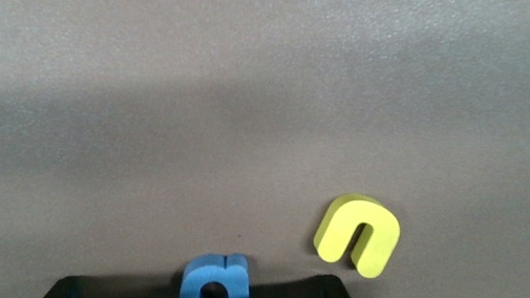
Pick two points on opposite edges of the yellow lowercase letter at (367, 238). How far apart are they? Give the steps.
True span ≈ 2.5 cm
Edges: (323, 217), (392, 251)
Span in the image = √((392 − 323)² + (251 − 217)²) = 77 px
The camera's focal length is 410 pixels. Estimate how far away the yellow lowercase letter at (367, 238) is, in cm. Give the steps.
Distance = focal length × true span ÷ span in the image = 410 × 2.5 ÷ 77 = 13.3 cm
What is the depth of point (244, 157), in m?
0.135
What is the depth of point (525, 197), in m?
0.136
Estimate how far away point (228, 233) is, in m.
0.139
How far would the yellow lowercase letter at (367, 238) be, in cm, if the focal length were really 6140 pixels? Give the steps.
Distance = focal length × true span ÷ span in the image = 6140 × 2.5 ÷ 77 = 199.4 cm
